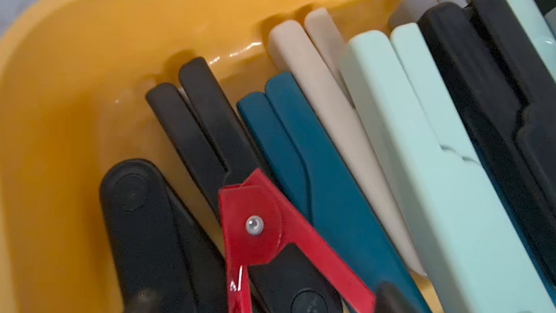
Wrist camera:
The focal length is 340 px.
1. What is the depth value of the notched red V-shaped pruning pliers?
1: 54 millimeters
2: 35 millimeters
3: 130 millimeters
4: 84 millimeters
3
